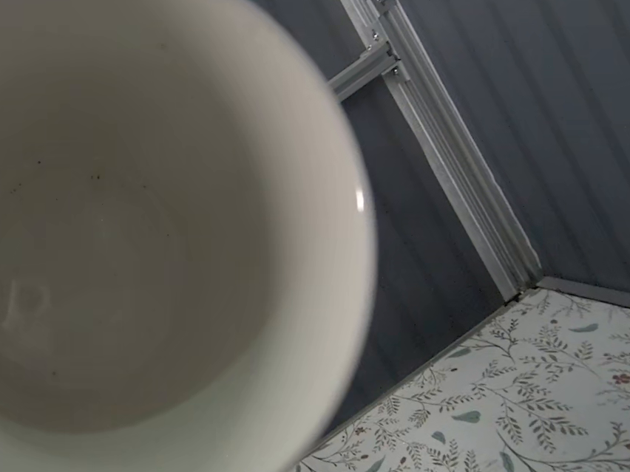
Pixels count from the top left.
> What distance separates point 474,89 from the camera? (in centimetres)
About 75.9 centimetres
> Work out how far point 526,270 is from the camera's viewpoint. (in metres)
About 0.886 metres
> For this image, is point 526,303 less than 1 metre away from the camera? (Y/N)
Y
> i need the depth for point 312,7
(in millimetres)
About 746 millimetres
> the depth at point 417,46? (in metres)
About 0.779 metres
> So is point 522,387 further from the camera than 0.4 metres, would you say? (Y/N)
Y
